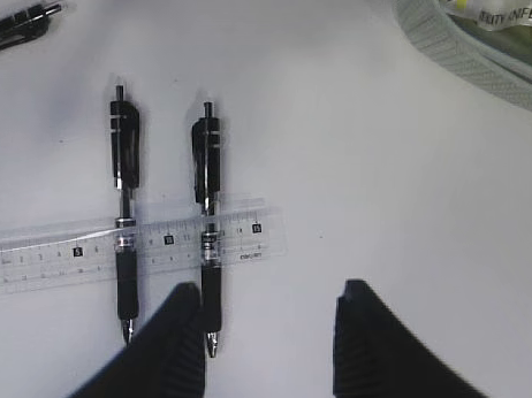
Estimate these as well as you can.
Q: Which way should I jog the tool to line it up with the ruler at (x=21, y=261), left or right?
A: I'd say left.
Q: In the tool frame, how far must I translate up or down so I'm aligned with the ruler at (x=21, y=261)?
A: The gripper should go 0.101 m down.
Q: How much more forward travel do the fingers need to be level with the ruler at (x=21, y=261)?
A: 0.175 m or so.
